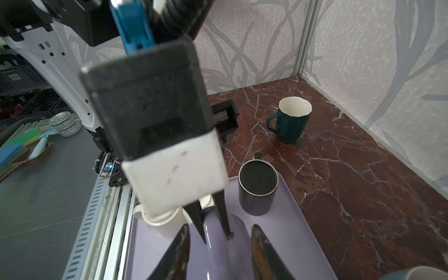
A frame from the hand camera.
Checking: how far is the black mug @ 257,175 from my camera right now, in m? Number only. 0.320
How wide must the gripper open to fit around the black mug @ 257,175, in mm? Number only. 75
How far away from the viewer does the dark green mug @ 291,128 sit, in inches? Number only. 17.1
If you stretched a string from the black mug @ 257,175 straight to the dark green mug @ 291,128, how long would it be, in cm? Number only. 19.3
